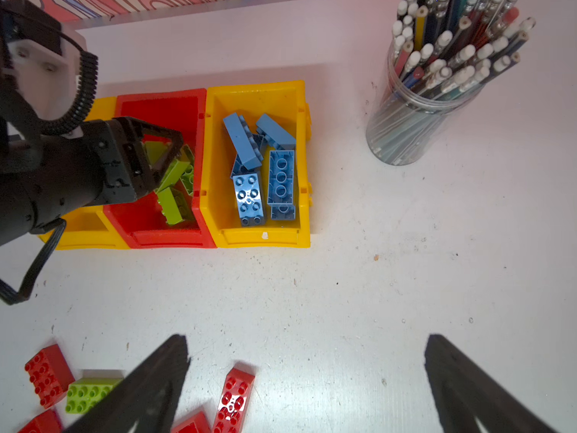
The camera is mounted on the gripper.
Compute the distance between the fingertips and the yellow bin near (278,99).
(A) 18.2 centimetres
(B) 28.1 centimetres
(B) 28.1 centimetres
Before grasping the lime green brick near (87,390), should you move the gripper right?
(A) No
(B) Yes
(A) No
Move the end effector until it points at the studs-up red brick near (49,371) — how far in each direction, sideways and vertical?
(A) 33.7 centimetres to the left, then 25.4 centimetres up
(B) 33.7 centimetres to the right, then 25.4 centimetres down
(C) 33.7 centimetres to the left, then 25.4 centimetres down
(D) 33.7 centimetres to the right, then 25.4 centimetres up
(C) 33.7 centimetres to the left, then 25.4 centimetres down
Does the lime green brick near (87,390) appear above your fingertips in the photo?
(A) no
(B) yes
(A) no
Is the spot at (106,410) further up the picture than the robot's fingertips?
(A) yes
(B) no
(B) no
